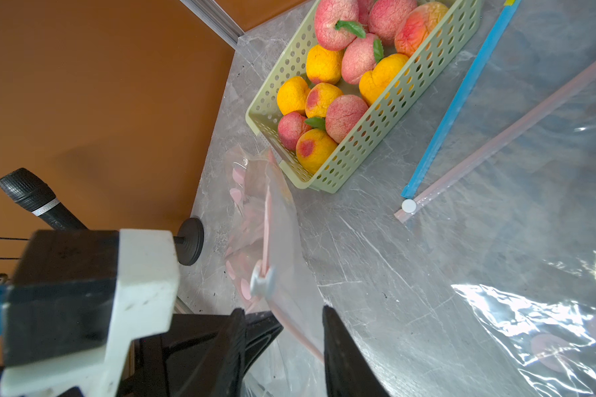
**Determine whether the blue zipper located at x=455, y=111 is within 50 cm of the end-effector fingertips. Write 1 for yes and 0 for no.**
1

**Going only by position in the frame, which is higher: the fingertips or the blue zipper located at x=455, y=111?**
The blue zipper located at x=455, y=111.

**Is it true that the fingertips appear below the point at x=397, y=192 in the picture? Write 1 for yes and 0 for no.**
1.

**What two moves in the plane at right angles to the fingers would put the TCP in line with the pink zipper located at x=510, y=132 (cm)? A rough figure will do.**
Right: 24 cm, up: 3 cm.

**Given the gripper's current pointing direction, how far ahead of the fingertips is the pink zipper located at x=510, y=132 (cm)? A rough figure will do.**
Approx. 18 cm.

